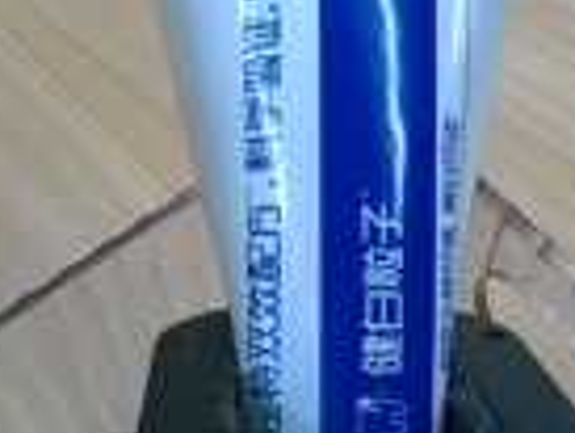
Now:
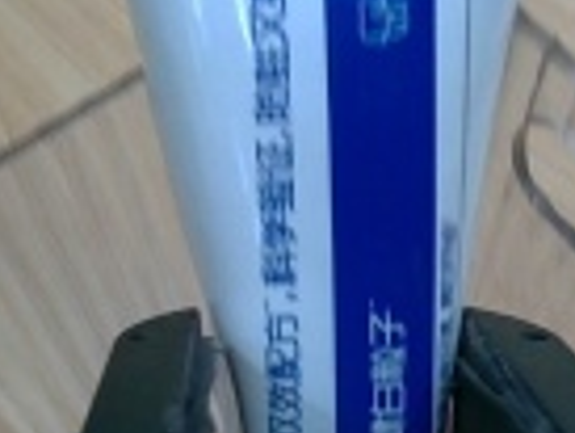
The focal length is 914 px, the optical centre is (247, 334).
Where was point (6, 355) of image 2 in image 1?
out of view
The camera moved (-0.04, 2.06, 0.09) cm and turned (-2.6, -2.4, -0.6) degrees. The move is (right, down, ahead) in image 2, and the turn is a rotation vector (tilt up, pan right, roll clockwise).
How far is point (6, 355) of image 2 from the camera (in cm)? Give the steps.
In image 1: out of view, so can't triangulate
Depth ≈ 22.6 cm
